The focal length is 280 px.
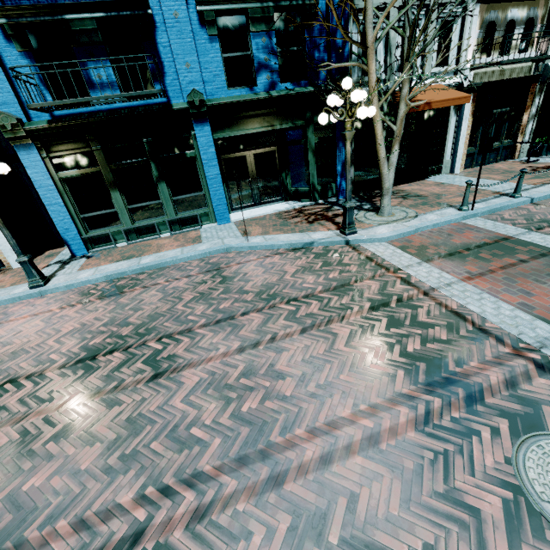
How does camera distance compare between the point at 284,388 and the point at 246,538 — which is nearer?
the point at 246,538

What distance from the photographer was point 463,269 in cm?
566

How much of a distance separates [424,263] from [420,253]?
495 mm

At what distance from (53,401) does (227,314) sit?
291 centimetres

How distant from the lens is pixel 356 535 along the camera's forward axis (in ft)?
7.61

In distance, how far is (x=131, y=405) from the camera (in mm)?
3811

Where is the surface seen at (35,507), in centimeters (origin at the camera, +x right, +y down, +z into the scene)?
(-247, 240, 284)

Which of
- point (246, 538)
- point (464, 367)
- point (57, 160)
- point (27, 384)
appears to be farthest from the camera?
point (57, 160)

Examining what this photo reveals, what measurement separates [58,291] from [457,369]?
9107mm

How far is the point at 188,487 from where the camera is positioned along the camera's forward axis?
2809 mm

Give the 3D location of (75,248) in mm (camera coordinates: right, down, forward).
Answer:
(-6743, -885, 9281)

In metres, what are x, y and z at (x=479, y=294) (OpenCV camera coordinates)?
(3.63, 0.34, 4.89)

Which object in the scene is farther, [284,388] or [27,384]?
[27,384]

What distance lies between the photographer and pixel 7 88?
728 cm

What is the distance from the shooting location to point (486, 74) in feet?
37.7

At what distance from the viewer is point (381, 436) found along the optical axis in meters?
3.00

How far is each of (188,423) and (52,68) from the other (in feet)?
33.0

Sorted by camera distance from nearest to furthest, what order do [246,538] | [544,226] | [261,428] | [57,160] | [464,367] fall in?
[246,538] < [261,428] < [464,367] < [544,226] < [57,160]

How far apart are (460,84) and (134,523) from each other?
15545mm

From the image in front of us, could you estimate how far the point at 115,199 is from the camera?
916cm

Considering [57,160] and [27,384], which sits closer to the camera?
[27,384]

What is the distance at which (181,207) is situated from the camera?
1005 centimetres

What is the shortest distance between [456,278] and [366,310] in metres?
2.07
